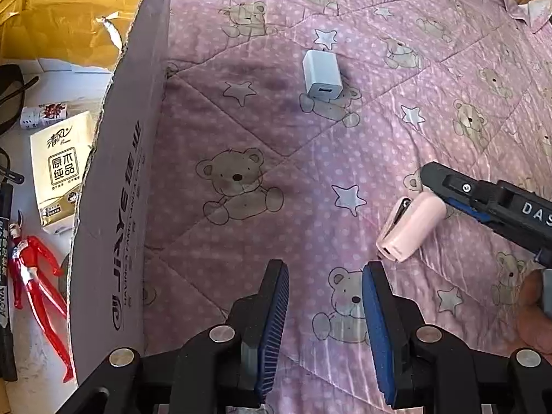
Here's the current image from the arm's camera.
Determine whether the white charger cube at x=320, y=75 is narrower than 10 millimetres. Answer yes or no.
Answer: No
depth from camera for the cardboard box at x=126, y=163
Measure in millimetres.
Answer: 141
Which one is less deep in the scene, the white charger cube at x=320, y=75 or the tissue pack at x=61, y=169?
Answer: tissue pack
